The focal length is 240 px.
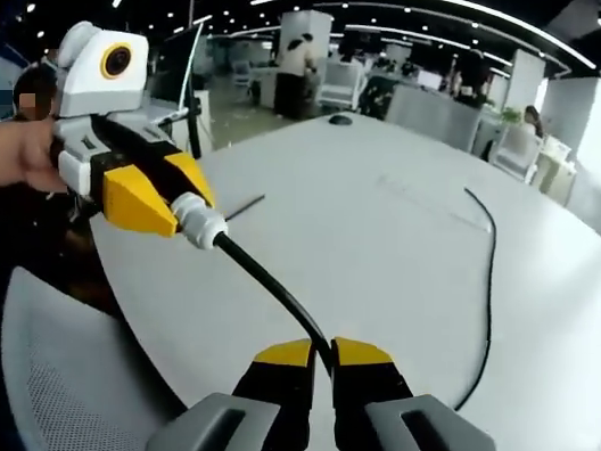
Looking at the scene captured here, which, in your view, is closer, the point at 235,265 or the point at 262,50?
the point at 235,265

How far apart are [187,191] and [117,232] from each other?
398mm

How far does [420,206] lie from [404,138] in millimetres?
525

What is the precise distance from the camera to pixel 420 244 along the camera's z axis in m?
0.396

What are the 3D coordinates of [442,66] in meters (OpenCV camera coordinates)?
(1.905, -2.186, 2.336)

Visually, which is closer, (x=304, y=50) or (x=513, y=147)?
(x=513, y=147)

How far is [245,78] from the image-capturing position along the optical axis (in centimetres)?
381.8

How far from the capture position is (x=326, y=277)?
1.115 feet

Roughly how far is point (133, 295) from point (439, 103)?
4.121 ft

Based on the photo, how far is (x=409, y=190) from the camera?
54.3cm

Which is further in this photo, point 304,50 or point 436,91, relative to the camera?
point 304,50

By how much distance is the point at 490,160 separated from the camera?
6.381 ft

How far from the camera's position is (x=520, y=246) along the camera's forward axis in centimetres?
39.0

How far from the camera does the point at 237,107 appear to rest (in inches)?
151.98

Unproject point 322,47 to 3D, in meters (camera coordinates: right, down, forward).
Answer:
(0.400, -3.671, 3.960)

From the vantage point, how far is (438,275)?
1.114ft

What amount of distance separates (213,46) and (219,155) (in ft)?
15.773
